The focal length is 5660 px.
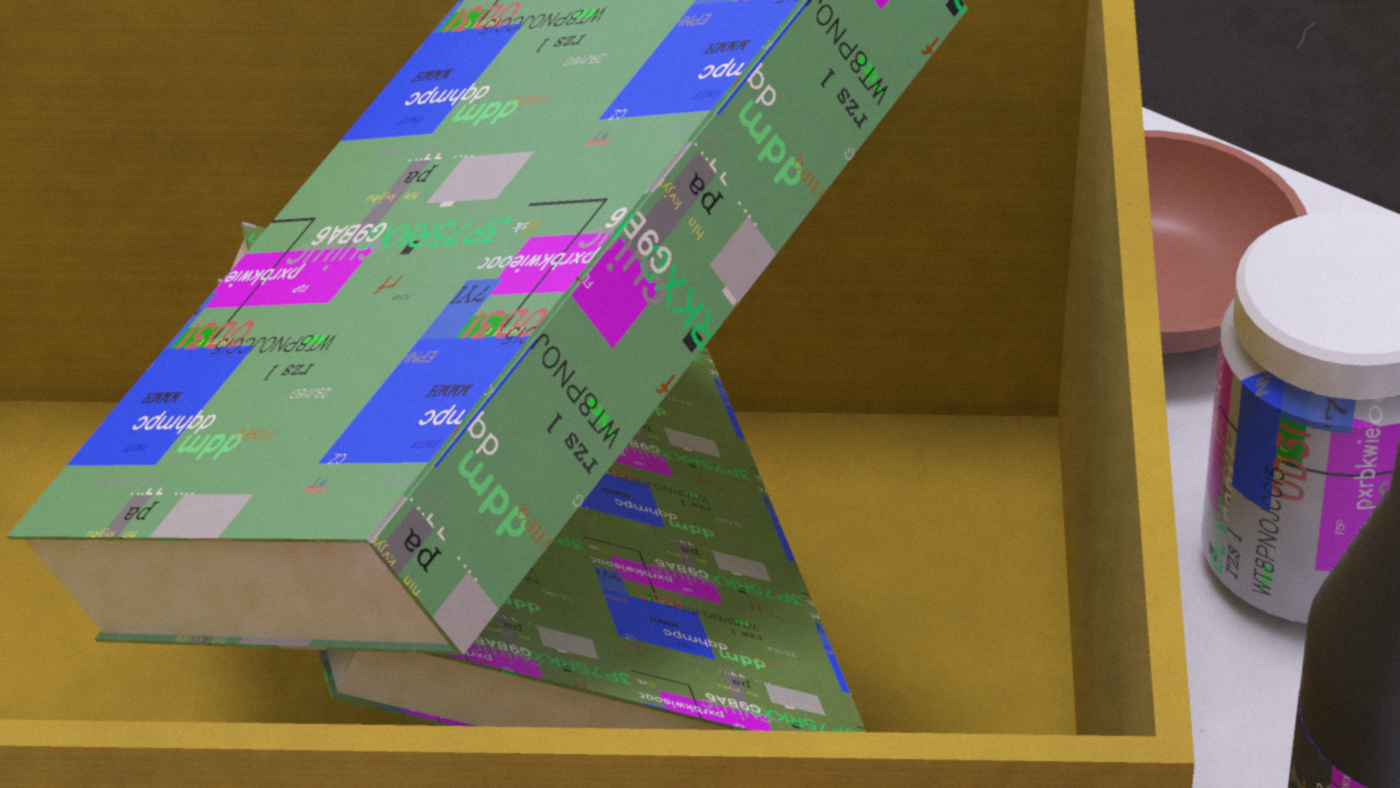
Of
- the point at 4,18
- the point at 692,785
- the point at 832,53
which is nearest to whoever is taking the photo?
the point at 692,785

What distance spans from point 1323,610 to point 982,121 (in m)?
0.234

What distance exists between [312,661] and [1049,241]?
219mm

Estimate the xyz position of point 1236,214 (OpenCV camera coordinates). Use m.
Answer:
(0.147, -0.049, 1.553)

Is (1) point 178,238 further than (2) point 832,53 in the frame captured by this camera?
Yes

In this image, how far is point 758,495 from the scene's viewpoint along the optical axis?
136.7cm

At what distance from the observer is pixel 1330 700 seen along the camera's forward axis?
1241 millimetres

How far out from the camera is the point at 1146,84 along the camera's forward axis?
299.8 centimetres

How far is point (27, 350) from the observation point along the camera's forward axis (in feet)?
4.888

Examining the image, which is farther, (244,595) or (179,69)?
(179,69)

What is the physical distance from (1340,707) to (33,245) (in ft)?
1.315

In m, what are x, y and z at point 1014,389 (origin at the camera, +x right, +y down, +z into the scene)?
(0.083, -0.001, 1.496)

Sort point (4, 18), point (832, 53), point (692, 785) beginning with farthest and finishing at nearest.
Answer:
1. point (4, 18)
2. point (832, 53)
3. point (692, 785)

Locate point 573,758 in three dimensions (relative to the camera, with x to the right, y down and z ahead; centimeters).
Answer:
(-2.6, 7.6, 117.4)

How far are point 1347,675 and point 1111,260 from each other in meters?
0.136

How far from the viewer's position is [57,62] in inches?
56.12

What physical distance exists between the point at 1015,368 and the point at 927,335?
0.026m

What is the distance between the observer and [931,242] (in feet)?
4.799

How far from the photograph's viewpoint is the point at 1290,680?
56.45 inches

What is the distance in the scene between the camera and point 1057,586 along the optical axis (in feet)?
4.771

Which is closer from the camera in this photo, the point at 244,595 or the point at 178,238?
the point at 244,595

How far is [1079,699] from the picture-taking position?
1406 millimetres
